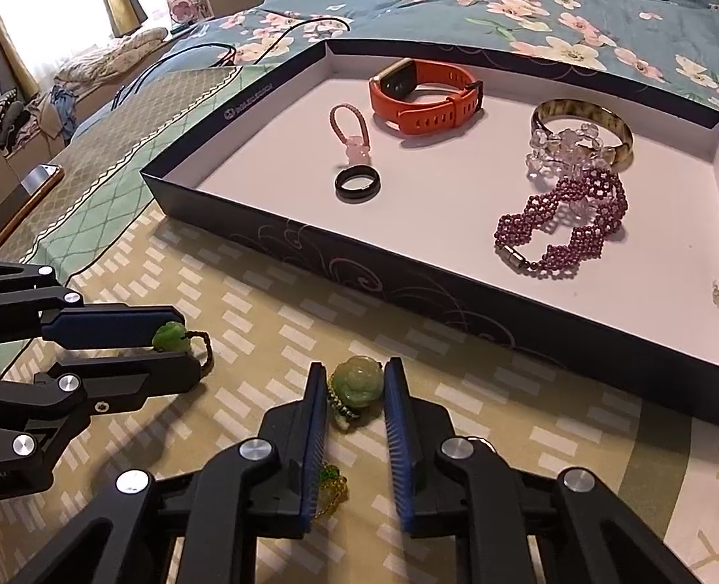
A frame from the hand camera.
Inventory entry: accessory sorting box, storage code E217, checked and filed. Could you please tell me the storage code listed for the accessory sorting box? The storage code listed is E217.
Let me know whether the dark blue tray @ (546, 334) is farther from the camera than 4.5 centimetres. Yes
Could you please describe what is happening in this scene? Black gripper jaws with dark blue pads are positioned around a green, rounded item on a patterned cloth, while another gripper at the left holds a green item with a dark loop. Behind them is a shallow box with a pale interior, where various accessories are laid out. A floral fabric and a bright window can be seen in the background.
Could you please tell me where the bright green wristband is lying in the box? The wristband in the box is actually orange-red rather than bright green, and it lies near the back edge.
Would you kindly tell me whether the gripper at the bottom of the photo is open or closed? The gripper at the bottom is partly open, with its jaws on either side of a green item.
